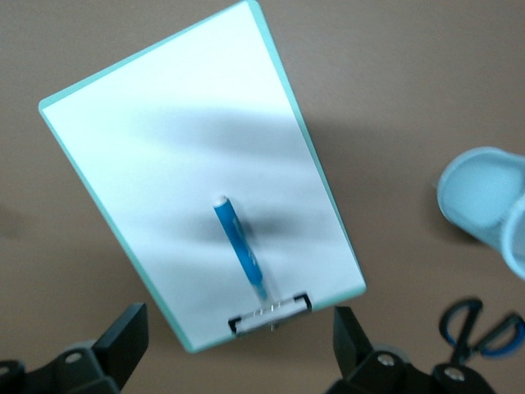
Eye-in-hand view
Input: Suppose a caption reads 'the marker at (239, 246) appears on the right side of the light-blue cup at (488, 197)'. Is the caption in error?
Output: yes
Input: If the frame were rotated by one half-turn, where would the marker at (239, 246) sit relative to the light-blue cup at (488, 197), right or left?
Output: right
